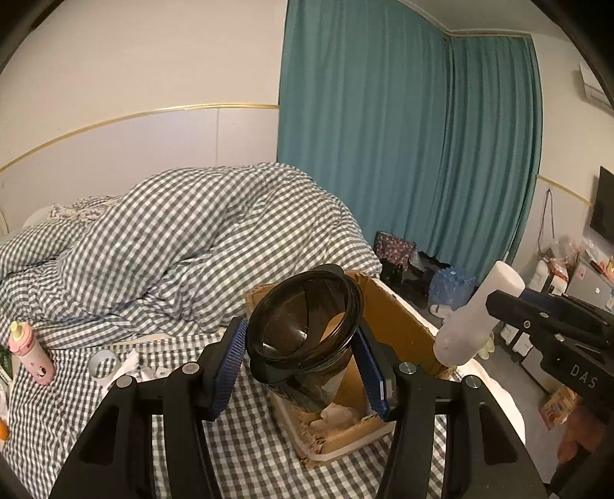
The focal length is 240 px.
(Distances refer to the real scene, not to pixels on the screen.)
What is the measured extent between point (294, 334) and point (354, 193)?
65.44 inches

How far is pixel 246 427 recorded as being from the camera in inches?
12.11

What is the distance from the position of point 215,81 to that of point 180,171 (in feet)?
2.792

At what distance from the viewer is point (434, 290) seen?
60.41 inches

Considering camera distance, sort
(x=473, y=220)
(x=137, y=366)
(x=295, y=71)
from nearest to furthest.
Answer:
(x=137, y=366)
(x=295, y=71)
(x=473, y=220)

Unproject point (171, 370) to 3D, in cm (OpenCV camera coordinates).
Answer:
(-24.9, 21.2, 38.3)

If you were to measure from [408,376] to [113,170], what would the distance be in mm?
1388

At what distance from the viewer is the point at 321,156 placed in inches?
53.66

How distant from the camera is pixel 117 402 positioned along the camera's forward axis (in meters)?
0.049

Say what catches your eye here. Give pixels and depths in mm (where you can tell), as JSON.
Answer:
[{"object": "pink bottle", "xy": [32, 357]}, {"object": "bed", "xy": [245, 433], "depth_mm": 297}, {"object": "checked duvet", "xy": [200, 238], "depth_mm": 438}]

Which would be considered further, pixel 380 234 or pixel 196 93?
pixel 380 234

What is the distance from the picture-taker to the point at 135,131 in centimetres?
84.7

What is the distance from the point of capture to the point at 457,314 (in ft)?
0.502

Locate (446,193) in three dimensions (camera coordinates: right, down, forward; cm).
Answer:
(135.8, -63.3, 178.7)

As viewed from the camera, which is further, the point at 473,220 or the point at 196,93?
the point at 473,220

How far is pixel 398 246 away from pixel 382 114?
1055 mm

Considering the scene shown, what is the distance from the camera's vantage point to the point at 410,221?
193.6 cm

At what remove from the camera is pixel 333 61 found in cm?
104.6
